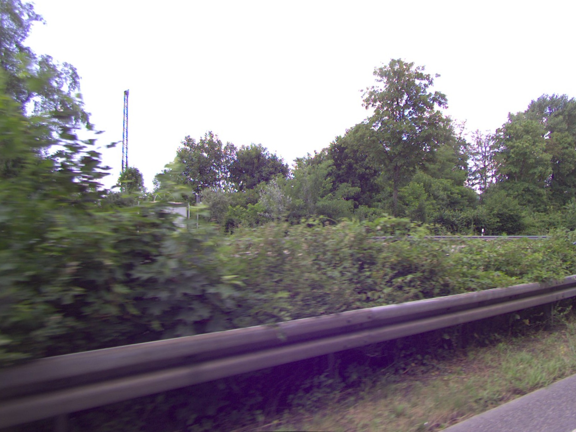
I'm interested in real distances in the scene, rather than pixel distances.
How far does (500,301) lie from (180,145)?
42.8 m

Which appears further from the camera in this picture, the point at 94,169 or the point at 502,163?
the point at 502,163

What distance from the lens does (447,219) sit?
99.9 ft

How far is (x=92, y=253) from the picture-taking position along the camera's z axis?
6.75 ft

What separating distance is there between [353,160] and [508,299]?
38.3 meters

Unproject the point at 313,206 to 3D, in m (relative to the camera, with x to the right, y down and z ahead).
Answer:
(1.80, -0.62, 24.97)

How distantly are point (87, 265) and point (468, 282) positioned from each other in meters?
3.77

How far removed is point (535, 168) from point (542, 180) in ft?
35.3

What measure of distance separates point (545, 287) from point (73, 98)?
19.8 feet

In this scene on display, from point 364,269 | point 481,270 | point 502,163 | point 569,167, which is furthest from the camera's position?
point 569,167

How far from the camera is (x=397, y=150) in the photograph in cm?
2616

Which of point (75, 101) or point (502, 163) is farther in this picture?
point (502, 163)

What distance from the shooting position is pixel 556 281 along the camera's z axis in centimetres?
536

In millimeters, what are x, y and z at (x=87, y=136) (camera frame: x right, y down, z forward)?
(-1436, -543, 2576)

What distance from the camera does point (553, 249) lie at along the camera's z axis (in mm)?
6029

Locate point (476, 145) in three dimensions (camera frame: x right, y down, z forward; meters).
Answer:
(35.89, -12.92, 66.64)

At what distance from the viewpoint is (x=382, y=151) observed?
995 inches

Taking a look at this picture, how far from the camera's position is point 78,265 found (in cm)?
213

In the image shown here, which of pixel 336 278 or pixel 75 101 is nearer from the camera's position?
pixel 75 101

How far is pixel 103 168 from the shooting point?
2583 millimetres

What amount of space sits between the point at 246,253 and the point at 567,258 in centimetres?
577

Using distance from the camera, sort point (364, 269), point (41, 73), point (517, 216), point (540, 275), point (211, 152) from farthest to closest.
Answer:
point (211, 152) > point (517, 216) > point (540, 275) > point (364, 269) > point (41, 73)

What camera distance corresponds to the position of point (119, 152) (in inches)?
1812
